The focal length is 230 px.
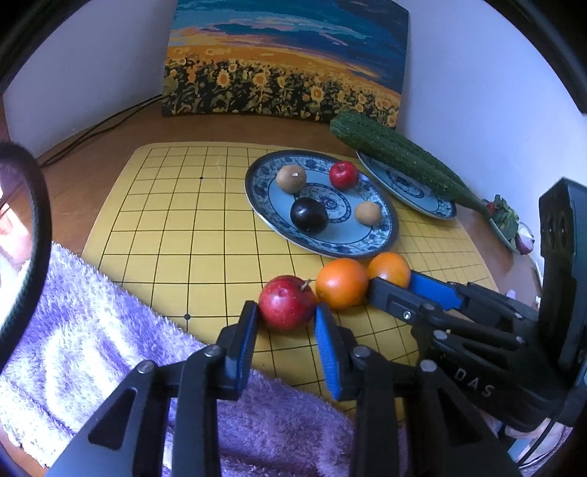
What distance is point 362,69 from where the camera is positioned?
0.325m

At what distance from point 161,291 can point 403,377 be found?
5.30 inches

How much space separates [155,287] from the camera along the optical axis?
12.3 centimetres

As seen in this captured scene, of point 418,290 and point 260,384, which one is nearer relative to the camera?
point 260,384

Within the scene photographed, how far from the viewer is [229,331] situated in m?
0.093

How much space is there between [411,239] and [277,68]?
1.137 ft

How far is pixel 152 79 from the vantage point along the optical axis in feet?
0.901

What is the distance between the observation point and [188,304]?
4.84 inches

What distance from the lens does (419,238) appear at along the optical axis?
0.712ft

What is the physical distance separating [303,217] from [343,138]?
0.165m

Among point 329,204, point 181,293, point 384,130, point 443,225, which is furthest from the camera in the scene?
point 384,130

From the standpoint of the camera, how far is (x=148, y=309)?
0.351ft

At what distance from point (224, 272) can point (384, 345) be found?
0.119m

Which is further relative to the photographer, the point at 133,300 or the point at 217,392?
the point at 133,300

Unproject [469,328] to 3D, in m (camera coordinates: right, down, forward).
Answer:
(0.089, 0.038, 0.076)

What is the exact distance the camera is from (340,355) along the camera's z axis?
2.99 inches

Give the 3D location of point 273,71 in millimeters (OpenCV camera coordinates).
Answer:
(-18, -307, 297)

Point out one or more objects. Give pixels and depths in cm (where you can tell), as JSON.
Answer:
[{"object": "sunflower painting", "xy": [286, 62], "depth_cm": 29.2}, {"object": "red apple", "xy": [287, 303], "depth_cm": 10.7}, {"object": "blue-patterned plate", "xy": [382, 239], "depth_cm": 18.3}, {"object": "purple towel", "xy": [92, 349]}, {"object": "small red fruit", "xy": [343, 175], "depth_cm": 20.3}, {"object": "dark plum", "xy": [309, 215], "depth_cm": 15.7}]
